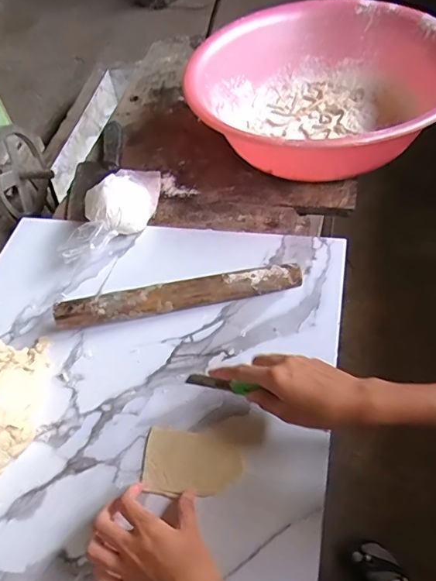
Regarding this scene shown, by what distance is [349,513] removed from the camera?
4.188 feet

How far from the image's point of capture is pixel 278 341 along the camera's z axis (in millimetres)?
544

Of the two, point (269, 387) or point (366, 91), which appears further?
point (366, 91)

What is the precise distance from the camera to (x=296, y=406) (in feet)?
1.336

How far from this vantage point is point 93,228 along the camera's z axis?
0.637m

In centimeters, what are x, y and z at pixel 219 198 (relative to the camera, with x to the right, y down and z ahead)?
(0.3, -14.1, 72.0)

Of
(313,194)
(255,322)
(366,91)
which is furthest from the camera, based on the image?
(366,91)

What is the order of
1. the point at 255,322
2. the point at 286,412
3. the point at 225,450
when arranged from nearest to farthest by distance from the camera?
the point at 286,412 < the point at 225,450 < the point at 255,322

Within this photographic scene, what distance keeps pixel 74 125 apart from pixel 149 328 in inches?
72.22

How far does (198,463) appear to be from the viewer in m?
0.470

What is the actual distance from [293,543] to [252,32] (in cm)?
77.6

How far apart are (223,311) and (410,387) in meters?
0.255

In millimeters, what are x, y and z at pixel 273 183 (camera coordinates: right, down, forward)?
(87, -165, 722)

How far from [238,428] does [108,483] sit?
14.4cm

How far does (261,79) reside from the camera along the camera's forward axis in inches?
34.69

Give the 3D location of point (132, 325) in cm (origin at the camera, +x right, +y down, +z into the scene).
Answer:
(-10.8, 4.5, 58.5)

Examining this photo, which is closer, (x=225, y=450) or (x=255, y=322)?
(x=225, y=450)

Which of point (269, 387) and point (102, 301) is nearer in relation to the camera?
point (269, 387)

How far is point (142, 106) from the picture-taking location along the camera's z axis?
0.909 metres

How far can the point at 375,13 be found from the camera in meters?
0.793

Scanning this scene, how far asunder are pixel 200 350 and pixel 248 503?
0.181 m

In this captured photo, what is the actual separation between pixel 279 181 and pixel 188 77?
0.690 feet

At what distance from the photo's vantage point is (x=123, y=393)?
52.8 cm
